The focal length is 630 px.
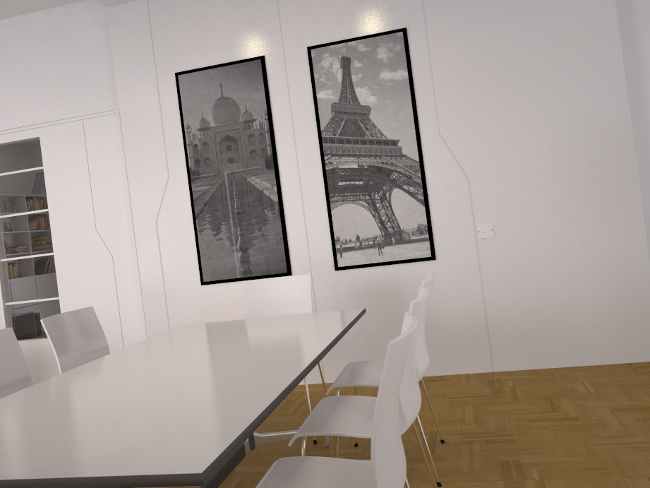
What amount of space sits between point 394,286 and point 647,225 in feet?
6.20

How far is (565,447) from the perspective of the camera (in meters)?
3.15

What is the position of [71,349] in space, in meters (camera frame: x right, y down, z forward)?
(-1.42, 0.59, 3.50)

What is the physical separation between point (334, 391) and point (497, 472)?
6.27ft

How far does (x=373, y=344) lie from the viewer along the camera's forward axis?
491cm

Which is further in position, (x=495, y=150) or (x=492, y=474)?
(x=495, y=150)

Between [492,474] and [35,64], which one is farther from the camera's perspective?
[35,64]

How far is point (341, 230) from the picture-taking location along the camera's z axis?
193 inches

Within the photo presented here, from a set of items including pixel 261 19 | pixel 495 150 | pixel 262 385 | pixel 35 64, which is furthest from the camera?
pixel 35 64

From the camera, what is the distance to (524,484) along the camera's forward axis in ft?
9.17

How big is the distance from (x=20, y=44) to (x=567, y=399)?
5.38m

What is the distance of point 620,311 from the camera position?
14.8 feet

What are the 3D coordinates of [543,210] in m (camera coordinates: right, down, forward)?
(1.59, -0.24, 4.59)

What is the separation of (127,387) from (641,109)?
4053 millimetres

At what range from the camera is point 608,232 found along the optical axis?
4.51 meters

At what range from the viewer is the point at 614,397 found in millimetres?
3819

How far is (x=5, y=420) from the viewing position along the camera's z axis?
2.08 metres

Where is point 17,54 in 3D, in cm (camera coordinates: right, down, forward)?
(-282, -174, 564)

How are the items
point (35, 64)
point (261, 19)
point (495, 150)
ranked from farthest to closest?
point (35, 64) → point (261, 19) → point (495, 150)

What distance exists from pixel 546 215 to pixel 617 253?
1.82 feet

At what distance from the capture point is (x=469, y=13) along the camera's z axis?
4.62 meters

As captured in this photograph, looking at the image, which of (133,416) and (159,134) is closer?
(133,416)

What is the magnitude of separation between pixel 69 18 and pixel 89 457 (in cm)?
498
